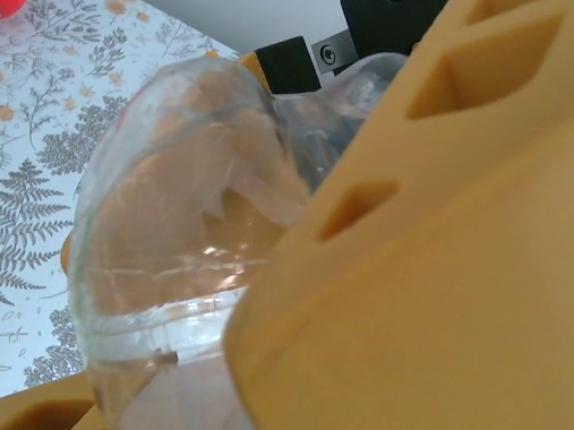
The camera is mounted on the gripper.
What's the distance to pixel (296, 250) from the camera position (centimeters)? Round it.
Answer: Pixel (296, 250) sits about 3cm away.
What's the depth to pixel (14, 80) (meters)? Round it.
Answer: Approximately 0.52m.
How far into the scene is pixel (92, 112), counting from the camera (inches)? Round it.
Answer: 21in or so.
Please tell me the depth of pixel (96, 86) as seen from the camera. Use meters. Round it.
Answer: I'd say 0.57m.
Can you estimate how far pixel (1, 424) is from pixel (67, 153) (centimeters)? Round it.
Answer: Roughly 49cm in a straight line.
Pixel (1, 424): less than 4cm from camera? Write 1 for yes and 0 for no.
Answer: 0
